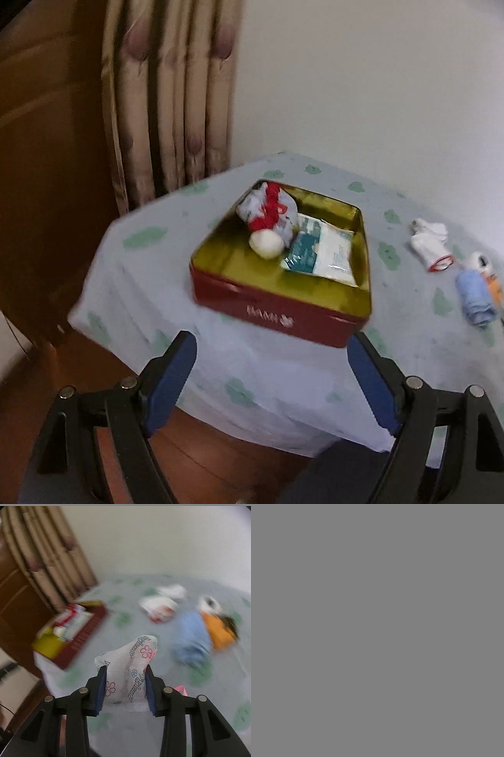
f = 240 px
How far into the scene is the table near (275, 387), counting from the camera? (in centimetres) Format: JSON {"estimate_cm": 19.7}
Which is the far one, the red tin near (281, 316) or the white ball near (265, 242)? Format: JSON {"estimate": "white ball"}
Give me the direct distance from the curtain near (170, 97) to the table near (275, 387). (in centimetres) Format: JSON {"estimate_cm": 73.1}
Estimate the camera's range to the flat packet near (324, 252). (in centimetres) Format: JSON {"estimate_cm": 28.8}
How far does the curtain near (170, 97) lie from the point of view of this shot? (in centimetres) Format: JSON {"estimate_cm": 55.8}
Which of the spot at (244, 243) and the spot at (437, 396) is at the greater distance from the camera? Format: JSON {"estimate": "spot at (244, 243)"}
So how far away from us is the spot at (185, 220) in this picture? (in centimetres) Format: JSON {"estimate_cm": 35.5}
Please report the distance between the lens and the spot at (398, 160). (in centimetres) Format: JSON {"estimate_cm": 52.6}
